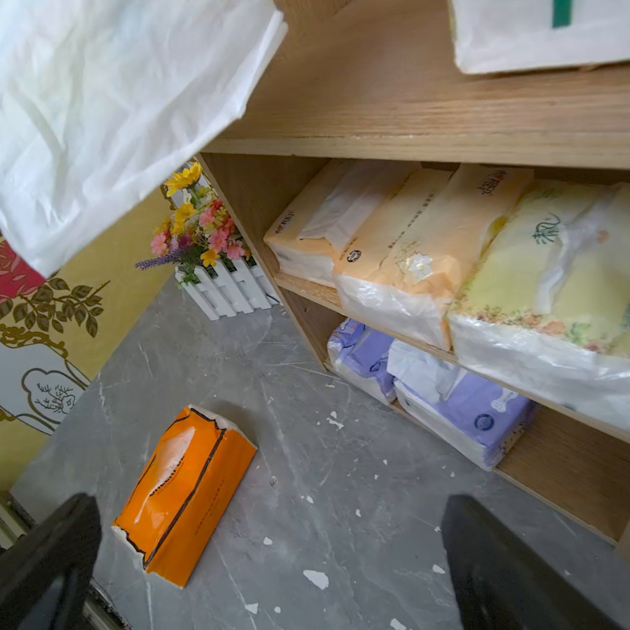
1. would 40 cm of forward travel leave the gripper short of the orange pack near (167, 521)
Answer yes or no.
no
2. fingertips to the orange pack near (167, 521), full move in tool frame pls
left by 0.101 m, down by 0.265 m, forward by 0.179 m
